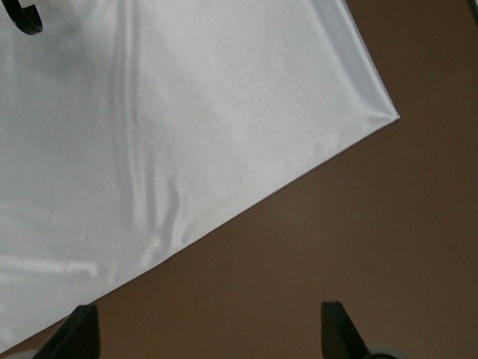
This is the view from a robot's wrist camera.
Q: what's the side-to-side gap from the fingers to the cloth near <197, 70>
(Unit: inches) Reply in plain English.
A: For the fingers to line up with the cloth near <197, 70>, the hand should shift 1.4 in left.
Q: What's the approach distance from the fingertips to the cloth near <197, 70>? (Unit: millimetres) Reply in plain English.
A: Looking down the gripper's axis, the fingertips are behind the cloth near <197, 70> by 363 mm.
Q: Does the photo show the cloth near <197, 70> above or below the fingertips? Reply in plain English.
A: In the photo, the cloth near <197, 70> is above the fingertips.
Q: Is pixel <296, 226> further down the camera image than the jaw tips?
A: No.
